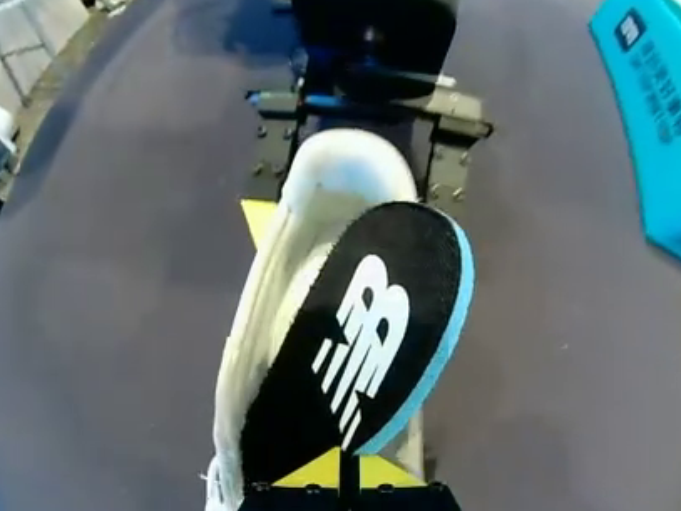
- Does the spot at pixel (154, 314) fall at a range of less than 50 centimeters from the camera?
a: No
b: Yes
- b
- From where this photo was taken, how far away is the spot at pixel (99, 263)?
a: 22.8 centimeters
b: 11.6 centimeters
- a
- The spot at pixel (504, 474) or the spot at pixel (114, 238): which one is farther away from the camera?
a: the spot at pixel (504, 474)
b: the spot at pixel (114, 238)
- b
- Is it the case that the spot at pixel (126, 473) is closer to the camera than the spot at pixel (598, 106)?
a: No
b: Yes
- b
